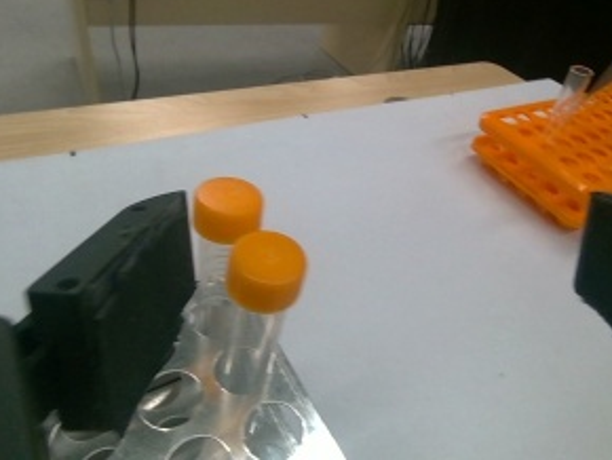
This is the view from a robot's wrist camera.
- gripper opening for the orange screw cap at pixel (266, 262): 18 mm
